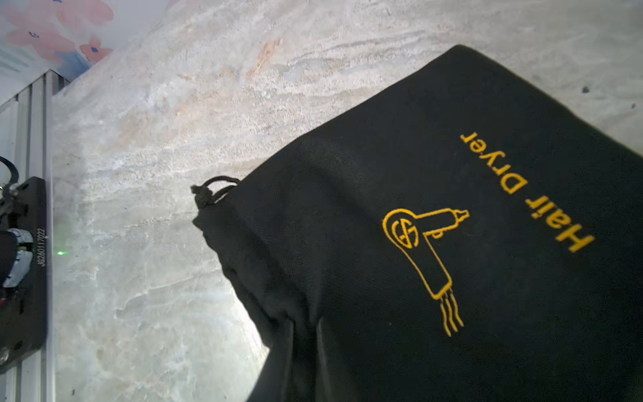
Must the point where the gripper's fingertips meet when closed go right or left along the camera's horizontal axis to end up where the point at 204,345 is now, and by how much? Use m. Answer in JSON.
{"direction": "left", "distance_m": 0.076}

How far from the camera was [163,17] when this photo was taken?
0.303 meters

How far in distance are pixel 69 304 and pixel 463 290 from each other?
316mm

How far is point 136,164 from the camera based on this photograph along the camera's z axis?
23.5cm

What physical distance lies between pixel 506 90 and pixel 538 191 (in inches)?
2.55

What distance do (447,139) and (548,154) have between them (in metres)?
0.055

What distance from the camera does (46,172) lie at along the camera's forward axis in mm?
274

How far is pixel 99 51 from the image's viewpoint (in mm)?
371

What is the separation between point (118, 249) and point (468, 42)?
346mm

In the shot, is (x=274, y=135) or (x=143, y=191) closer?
(x=274, y=135)

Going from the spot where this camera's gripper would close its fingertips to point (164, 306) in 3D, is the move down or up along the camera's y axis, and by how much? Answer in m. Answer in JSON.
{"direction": "down", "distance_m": 0.029}

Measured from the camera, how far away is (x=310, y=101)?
20.2 centimetres

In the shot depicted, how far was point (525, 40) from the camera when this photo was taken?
0.169 m

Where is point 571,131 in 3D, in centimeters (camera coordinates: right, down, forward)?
(15.9, -3.9, 13.5)

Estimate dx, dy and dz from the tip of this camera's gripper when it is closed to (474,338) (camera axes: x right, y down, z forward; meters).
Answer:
(0.083, 0.014, 0.018)

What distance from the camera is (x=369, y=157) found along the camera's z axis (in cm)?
15.3

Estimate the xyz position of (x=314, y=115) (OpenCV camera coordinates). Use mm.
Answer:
(7, -70, 197)

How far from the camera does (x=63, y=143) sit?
276mm

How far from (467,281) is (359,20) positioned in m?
0.225

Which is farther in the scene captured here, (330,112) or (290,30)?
(290,30)

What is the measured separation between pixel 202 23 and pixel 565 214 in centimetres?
37.5

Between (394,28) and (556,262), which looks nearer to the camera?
(556,262)

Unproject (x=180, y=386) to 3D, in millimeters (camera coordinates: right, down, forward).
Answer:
(-91, 124, 161)

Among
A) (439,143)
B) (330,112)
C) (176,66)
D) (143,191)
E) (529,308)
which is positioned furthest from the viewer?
(176,66)

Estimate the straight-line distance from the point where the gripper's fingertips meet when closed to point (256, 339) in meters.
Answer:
0.083

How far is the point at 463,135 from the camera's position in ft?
0.488

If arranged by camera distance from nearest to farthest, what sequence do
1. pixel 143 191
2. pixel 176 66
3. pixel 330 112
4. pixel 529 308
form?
pixel 529 308
pixel 330 112
pixel 143 191
pixel 176 66
